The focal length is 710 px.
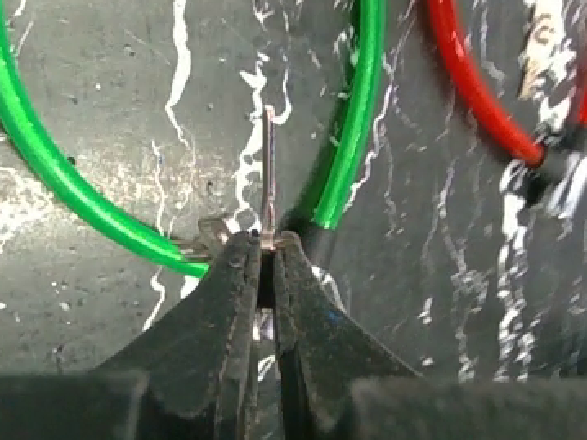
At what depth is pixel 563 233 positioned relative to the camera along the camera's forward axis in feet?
1.58

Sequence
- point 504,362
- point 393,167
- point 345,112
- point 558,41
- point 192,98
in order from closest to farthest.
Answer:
1. point 192,98
2. point 345,112
3. point 393,167
4. point 558,41
5. point 504,362

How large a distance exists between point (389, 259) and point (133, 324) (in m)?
0.15

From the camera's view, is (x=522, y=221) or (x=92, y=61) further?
(x=522, y=221)

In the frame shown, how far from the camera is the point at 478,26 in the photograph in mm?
383

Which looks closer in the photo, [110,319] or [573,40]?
[110,319]

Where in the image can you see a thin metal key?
(267, 179)

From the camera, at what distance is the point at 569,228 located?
19.19 inches

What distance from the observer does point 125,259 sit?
30.0 centimetres

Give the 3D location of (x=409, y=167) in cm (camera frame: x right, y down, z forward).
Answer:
(6.3, -2.9, 38.3)

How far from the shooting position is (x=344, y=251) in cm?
37.2

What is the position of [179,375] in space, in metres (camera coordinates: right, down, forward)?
(-0.013, 0.017, 0.079)

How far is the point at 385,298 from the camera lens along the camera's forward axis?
0.40m

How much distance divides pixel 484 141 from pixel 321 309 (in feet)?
1.09

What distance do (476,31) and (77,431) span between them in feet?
1.26

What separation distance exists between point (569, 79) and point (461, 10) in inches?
4.41

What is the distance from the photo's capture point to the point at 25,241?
0.27m

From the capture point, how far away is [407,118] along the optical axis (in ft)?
1.22
